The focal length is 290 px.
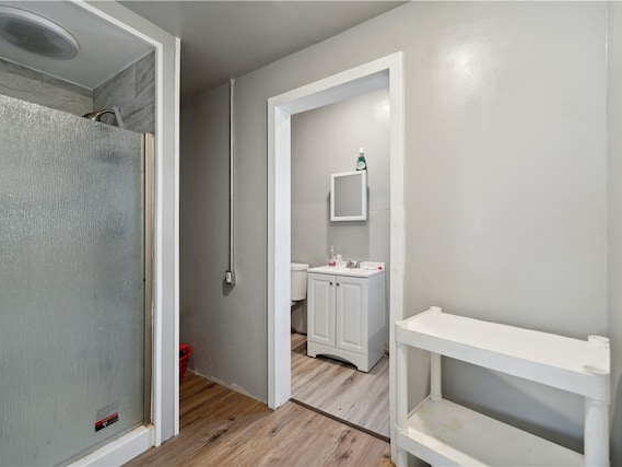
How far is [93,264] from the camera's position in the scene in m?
1.28

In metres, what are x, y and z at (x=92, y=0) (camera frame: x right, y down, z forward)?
(-0.98, -1.05, 1.24)

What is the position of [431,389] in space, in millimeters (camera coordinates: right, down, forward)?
(524, 687, 1289)

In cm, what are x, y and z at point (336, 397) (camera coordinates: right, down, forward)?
(16, 111, 196)

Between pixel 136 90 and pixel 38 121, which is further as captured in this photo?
pixel 136 90

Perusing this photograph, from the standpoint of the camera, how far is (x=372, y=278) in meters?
2.42

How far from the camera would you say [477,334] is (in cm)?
101

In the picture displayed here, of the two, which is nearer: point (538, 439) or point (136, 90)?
point (538, 439)

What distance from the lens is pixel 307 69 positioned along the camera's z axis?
1.69 meters

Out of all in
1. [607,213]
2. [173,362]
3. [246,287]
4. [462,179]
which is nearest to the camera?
[607,213]

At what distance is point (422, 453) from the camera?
39.5 inches

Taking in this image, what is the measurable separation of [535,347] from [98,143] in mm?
1892

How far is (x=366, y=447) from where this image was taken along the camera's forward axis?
1489 mm

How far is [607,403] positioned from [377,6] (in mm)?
1680

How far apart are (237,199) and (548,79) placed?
5.56 ft

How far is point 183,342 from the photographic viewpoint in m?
2.39

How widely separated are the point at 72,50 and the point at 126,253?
1.16 metres

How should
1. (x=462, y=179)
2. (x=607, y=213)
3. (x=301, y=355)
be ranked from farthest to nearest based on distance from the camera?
(x=301, y=355), (x=462, y=179), (x=607, y=213)

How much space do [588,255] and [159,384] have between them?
1.94 meters

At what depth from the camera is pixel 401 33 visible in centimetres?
139

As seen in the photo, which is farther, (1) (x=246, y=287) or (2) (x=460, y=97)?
(1) (x=246, y=287)

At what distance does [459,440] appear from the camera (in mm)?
1026

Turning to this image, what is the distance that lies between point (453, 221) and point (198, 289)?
73.4 inches
